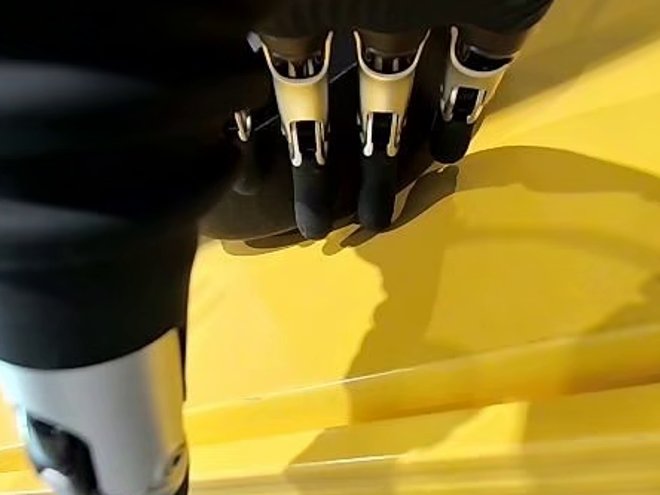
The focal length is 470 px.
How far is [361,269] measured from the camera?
14.9cm

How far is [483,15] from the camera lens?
8.0cm

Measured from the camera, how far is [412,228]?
0.484 ft

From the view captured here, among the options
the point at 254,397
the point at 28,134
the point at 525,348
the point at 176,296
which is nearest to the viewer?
the point at 28,134

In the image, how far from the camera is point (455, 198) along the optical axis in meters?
0.144

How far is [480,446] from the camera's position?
8.5 centimetres

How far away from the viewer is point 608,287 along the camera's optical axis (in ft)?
0.305

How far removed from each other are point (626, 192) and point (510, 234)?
2.8cm

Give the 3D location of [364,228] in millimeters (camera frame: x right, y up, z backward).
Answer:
(12, 7, -159)

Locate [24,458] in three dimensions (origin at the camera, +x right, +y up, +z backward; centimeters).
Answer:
(-12.2, -8.5, -19.7)

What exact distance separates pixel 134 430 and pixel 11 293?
0.029m

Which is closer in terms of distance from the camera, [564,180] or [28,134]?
[28,134]

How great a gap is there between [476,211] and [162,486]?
10.2cm

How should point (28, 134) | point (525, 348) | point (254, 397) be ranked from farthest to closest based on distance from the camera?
1. point (254, 397)
2. point (525, 348)
3. point (28, 134)

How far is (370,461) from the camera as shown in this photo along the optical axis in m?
0.099

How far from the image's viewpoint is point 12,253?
0.052 m

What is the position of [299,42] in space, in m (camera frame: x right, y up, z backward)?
(-0.007, 0.048, -0.110)

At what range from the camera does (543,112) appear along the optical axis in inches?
5.69

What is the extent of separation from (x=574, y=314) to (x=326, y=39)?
0.085 metres

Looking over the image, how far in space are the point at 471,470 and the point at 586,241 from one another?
0.056 m

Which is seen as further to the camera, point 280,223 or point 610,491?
point 280,223

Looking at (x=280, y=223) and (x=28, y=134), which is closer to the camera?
(x=28, y=134)

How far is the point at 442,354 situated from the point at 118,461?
67mm
